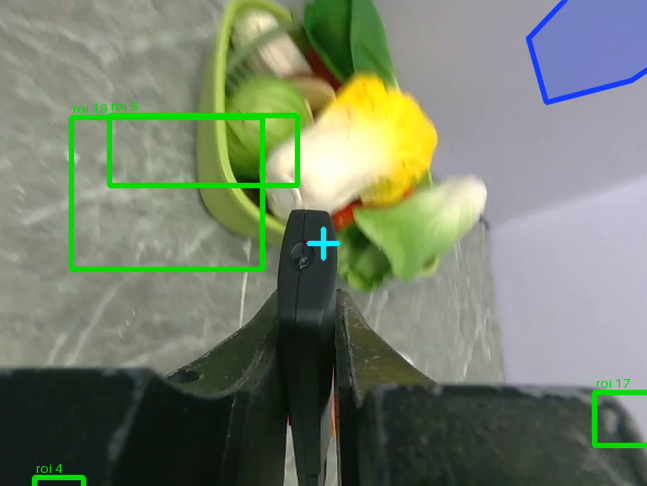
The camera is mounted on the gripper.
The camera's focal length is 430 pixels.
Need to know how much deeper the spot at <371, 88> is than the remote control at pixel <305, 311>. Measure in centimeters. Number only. 34.5
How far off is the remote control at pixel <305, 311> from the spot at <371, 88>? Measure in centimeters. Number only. 39.1
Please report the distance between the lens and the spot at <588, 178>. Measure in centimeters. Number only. 80.7
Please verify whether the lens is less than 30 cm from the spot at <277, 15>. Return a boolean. False
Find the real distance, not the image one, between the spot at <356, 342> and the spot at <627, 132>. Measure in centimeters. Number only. 80.6
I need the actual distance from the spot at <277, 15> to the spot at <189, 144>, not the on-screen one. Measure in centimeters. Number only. 17.9
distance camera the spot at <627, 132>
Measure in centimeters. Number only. 69.6
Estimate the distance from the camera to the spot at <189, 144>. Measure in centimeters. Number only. 44.0
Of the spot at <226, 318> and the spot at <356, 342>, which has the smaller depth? spot at <356, 342>
